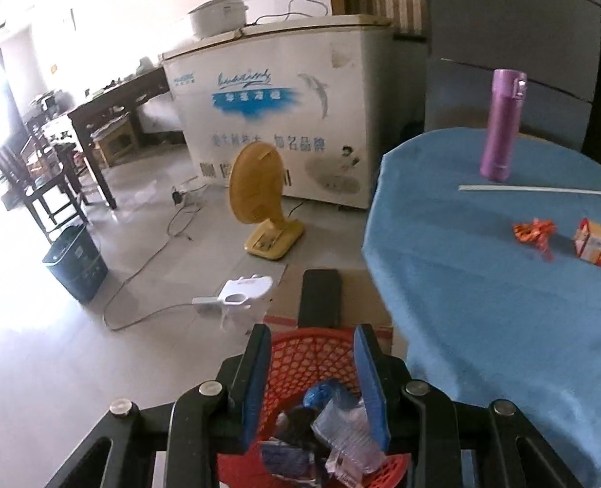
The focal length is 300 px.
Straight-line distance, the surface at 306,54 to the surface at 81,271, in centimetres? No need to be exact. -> 136 centimetres
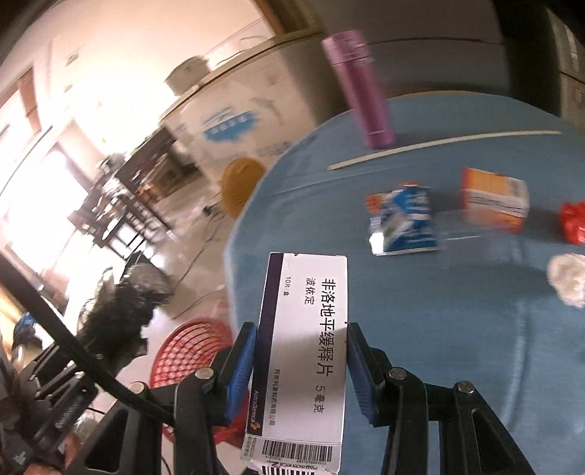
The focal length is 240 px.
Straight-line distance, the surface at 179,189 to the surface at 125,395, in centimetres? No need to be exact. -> 315 centimetres
